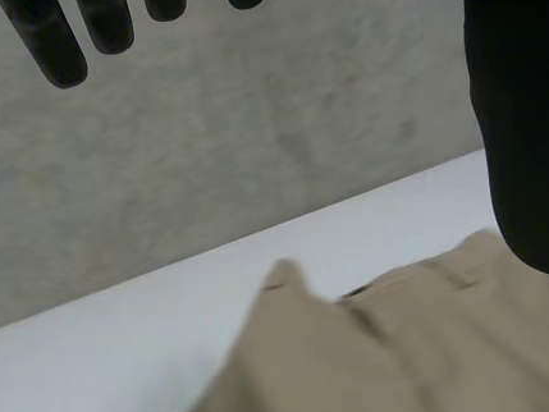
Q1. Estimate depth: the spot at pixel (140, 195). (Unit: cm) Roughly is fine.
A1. approximately 66 centimetres

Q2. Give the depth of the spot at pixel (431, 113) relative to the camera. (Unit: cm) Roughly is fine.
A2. approximately 77 centimetres

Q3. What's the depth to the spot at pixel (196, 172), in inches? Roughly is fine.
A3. approximately 27 inches

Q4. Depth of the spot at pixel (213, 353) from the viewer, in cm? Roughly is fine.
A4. approximately 51 centimetres

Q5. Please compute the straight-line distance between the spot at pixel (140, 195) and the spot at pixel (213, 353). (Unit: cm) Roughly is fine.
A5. approximately 25 centimetres

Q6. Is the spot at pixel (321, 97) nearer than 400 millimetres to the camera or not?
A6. no

